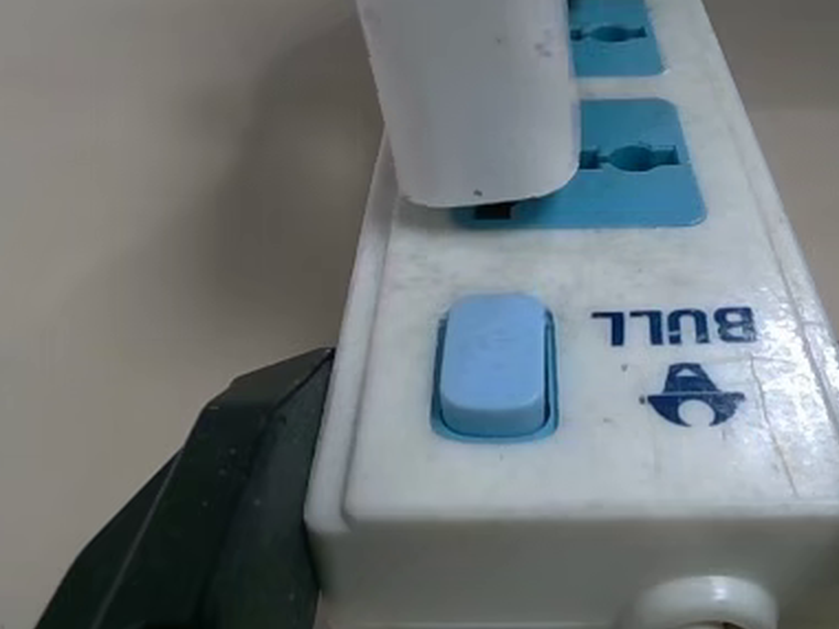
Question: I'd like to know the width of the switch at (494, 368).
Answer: approximately 1.1 cm

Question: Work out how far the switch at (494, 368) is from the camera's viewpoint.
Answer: approximately 9.0 cm

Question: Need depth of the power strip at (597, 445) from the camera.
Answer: approximately 8.6 cm

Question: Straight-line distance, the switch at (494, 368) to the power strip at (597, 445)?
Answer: approximately 1.3 cm

